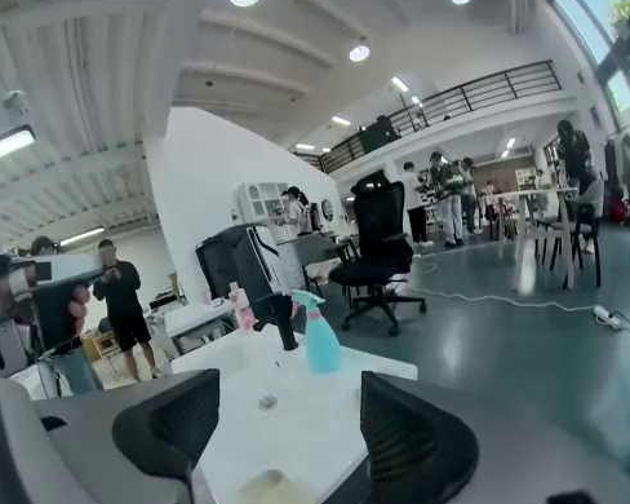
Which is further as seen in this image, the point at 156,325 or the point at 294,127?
the point at 294,127

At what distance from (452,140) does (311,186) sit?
386.2 cm

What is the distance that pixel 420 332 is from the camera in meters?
1.17

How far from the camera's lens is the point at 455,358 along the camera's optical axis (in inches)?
33.73

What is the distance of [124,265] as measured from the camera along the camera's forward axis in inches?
60.45

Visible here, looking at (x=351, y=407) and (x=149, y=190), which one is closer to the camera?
(x=351, y=407)

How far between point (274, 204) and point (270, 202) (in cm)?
8.6

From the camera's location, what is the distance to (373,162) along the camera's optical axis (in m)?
5.65

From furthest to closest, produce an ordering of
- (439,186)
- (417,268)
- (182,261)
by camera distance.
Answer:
(439,186)
(417,268)
(182,261)

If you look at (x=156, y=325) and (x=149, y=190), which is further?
(x=149, y=190)

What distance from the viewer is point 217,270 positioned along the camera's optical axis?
1698 millimetres

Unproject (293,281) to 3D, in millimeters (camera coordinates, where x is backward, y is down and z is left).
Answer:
(-3001, 453, 329)

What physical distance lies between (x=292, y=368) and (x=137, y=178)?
3.66 meters

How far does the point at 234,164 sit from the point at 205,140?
0.60m

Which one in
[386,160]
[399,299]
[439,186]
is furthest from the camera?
[386,160]

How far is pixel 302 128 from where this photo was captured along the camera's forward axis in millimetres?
6679

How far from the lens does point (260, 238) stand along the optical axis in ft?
6.01

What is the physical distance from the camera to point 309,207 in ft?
9.11

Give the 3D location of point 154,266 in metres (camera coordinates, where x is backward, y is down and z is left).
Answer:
(-3.482, 0.245, 3.557)

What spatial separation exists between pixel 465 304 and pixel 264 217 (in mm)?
2801

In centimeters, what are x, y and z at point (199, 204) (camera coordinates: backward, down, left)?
(-242.3, -69.5, 158.3)

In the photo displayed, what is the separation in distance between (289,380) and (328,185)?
4751mm

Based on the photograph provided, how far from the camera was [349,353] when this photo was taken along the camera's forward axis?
43.7cm
